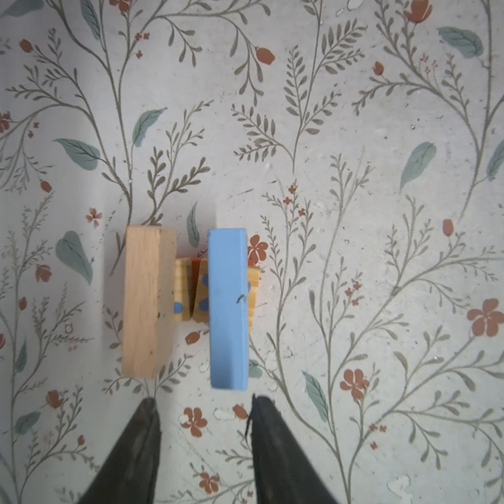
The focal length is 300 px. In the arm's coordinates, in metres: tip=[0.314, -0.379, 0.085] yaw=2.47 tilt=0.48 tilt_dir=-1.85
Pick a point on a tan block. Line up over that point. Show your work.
Tan block: at (147, 301)
Spot straight below the gripper: (219, 379)
Offset right in the picture ≈ -0.029 m
Offset up in the picture ≈ 0.029 m
Picture right, in the arm's axes = (cos(yaw), sin(yaw)) = (cos(2.47), sin(2.47)) = (-0.783, 0.622)
Picture up, in the arm's axes = (-sin(yaw), cos(yaw)) = (-0.622, -0.783)
Move = offset right * picture right + offset up * picture up = -0.029 * (-0.783, 0.622) + 0.029 * (-0.622, -0.783) = (0.005, -0.041) m
Goal = tip + move = (0.314, -0.379) + (0.005, -0.041) = (0.319, -0.420) m
Length of the move = sqrt(0.005^2 + (-0.041)^2) = 0.041 m
Lined up already (within 0.02 m)? 0.041 >= 0.02, so no
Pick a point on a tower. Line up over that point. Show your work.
Tower: at (191, 299)
Spot straight below the gripper: (219, 379)
Offset right in the picture ≈ -0.019 m
Offset up in the picture ≈ 0.023 m
Picture right, in the arm's axes = (cos(yaw), sin(yaw)) = (cos(2.47), sin(2.47)) = (-0.783, 0.622)
Picture up, in the arm's axes = (-sin(yaw), cos(yaw)) = (-0.622, -0.783)
Move = offset right * picture right + offset up * picture up = -0.019 * (-0.783, 0.622) + 0.023 * (-0.622, -0.783) = (0.001, -0.030) m
Goal = tip + move = (0.314, -0.379) + (0.001, -0.030) = (0.315, -0.409) m
Length of the move = sqrt(0.001^2 + (-0.030)^2) = 0.030 m
Lined up already (within 0.02 m)? 0.030 >= 0.02, so no
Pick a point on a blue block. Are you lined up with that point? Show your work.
Blue block: at (226, 308)
Spot straight below the gripper: (219, 379)
Offset right in the picture ≈ 0.003 m
Offset up in the picture ≈ 0.027 m
Picture right, in the arm's axes = (cos(yaw), sin(yaw)) = (cos(2.47), sin(2.47)) = (-0.783, 0.622)
Picture up, in the arm's axes = (-sin(yaw), cos(yaw)) = (-0.622, -0.783)
Move = offset right * picture right + offset up * picture up = 0.003 * (-0.783, 0.622) + 0.027 * (-0.622, -0.783) = (-0.019, -0.019) m
Goal = tip + move = (0.314, -0.379) + (-0.019, -0.019) = (0.295, -0.398) m
Length of the move = sqrt((-0.019)^2 + (-0.019)^2) = 0.027 m
Lined up (within 0.02 m)? 0.027 >= 0.02, so no
